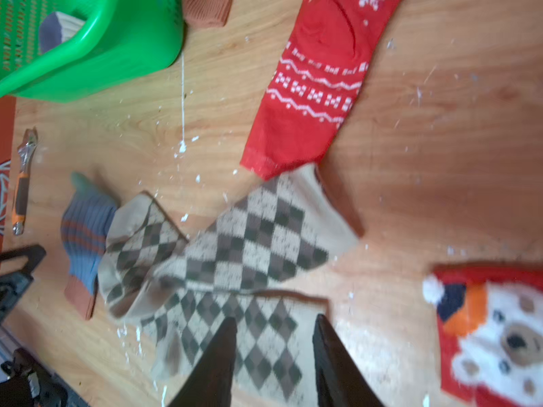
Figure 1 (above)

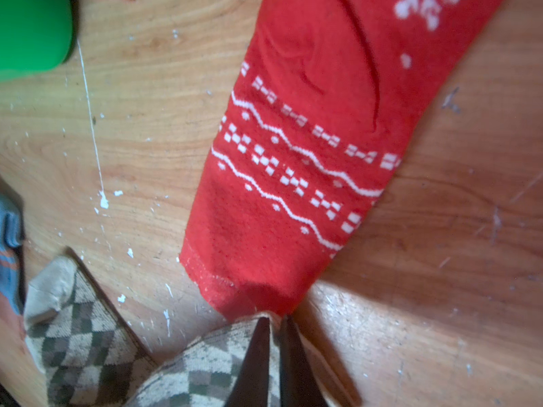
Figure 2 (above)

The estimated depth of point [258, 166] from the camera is 0.108 m.
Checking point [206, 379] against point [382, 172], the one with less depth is point [382, 172].
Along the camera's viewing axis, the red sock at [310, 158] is 0.098 m out.
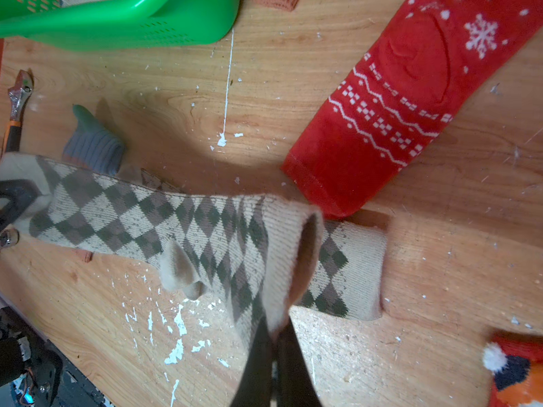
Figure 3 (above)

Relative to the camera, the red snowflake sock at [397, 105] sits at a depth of 0.169 m.
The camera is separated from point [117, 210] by 0.211 m.
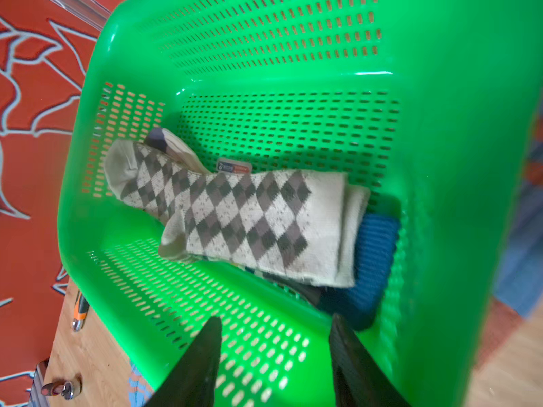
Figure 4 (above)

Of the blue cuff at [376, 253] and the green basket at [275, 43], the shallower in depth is the blue cuff.
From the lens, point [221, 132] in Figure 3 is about 0.244 m away.
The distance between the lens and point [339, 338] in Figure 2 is 0.115 m.
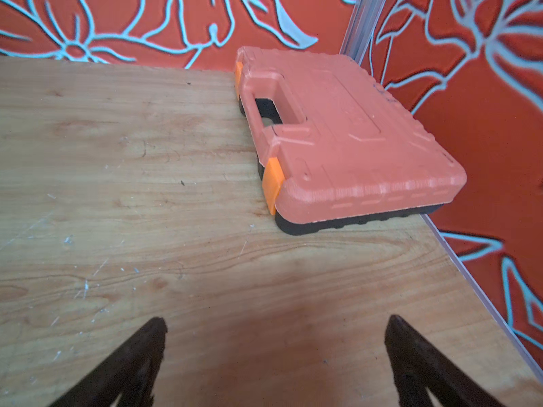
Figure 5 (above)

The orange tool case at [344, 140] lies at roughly 0.217 m from the camera.
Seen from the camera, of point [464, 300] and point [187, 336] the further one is point [464, 300].
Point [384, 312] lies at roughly 0.178 m from the camera.
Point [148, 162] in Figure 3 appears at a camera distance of 0.291 m.
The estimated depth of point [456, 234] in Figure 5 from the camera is 0.259 m.
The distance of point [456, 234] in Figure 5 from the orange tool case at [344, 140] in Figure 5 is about 0.174 m.
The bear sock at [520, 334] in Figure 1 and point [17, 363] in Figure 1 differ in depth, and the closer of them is the bear sock at [520, 334] in Figure 1.
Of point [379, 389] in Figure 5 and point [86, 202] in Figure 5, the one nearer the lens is point [379, 389] in Figure 5.
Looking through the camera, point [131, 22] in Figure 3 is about 0.165 m away.
